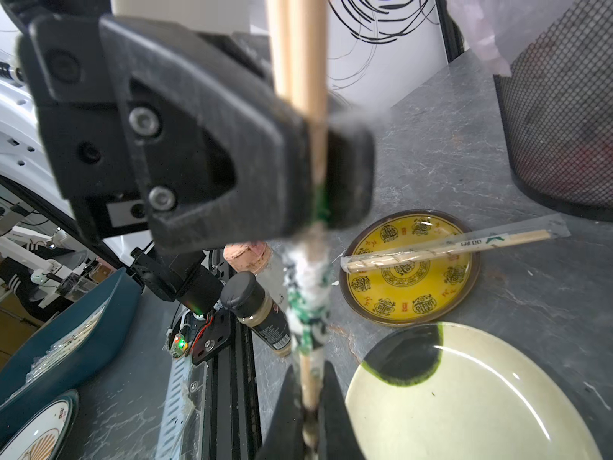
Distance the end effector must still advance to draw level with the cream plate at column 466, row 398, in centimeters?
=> approx. 5.6 centimeters
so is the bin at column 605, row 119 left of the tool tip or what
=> no
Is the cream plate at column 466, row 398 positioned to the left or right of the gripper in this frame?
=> right
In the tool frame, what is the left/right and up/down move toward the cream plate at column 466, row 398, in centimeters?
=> right: 11.5 centimeters; down: 10.1 centimeters
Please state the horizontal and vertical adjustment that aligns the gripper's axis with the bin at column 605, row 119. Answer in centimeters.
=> right: 20.2 centimeters; up: 7.2 centimeters
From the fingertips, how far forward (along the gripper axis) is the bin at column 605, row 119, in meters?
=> approx. 0.128 meters
